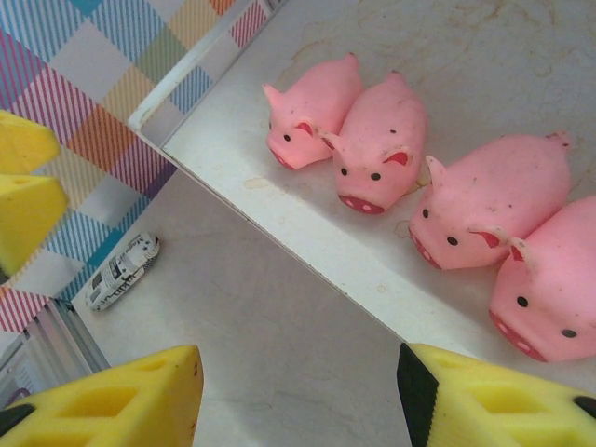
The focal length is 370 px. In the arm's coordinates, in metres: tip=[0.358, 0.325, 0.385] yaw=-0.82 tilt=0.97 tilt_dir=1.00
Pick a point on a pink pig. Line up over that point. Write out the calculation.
Pink pig: pixel (499, 191)
Spot straight below the gripper: (335, 373)
Gap right in the image ≈ 0.057 m
Gap up in the image ≈ 0.043 m
Image right, in the arm's axes = (cos(yaw), sin(yaw)) = (cos(-0.82), sin(-0.82)) = (0.682, -0.731)
Image up, in the arm's axes = (-sin(yaw), cos(yaw)) = (0.731, 0.682)
Move = gap right * image right + gap up * image up = 0.057 * (0.682, -0.731) + 0.043 * (0.731, 0.682) = (0.070, -0.012) m
New position = tip + move = (0.358, 0.325) + (0.070, -0.012) = (0.428, 0.313) m
Length of the move = sqrt(0.070^2 + (-0.012)^2) = 0.071 m
Already lined up (within 0.02 m)? 0.071 >= 0.02, so no
